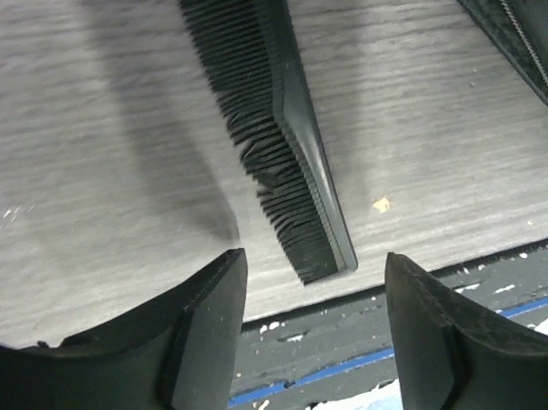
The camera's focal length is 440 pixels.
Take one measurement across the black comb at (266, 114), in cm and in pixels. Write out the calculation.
True size ≈ 2.4 cm
Edge pixels: (228, 128), (310, 98)
Size in pixels = sqrt((310 - 228)^2 + (128 - 98)^2) = 87 px
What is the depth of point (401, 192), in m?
0.165
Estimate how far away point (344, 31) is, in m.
0.113
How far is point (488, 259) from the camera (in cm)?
22.7
